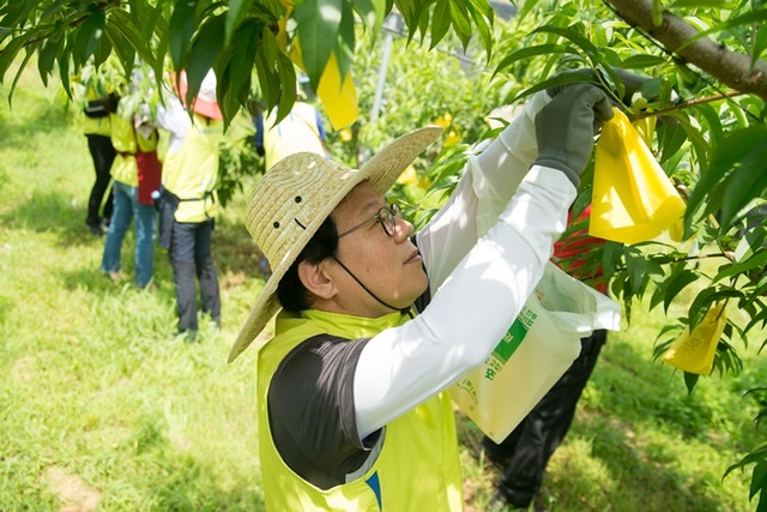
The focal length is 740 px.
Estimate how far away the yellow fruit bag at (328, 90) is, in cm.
110.3
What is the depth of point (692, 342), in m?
1.51
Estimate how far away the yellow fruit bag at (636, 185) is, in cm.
113.3
